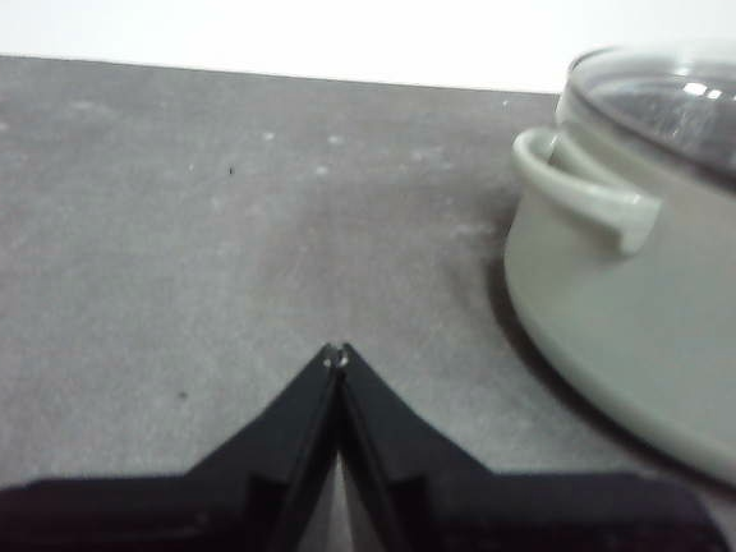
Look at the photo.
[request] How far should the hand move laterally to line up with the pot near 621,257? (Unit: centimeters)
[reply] 11.8 to the right
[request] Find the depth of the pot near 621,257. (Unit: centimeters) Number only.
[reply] 24.2
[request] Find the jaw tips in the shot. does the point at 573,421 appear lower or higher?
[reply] lower
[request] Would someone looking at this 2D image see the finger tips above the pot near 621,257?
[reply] no
